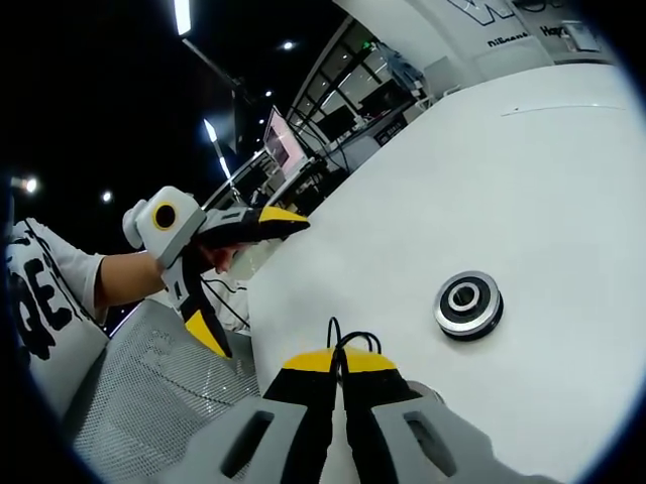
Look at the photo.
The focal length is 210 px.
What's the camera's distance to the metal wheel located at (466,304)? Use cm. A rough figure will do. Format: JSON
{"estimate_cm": 10}
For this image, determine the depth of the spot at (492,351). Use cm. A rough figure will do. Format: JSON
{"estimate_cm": 8}
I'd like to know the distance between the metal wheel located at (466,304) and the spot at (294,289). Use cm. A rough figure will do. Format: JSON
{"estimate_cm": 26}
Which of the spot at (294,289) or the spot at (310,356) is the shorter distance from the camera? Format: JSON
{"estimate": "spot at (310,356)"}
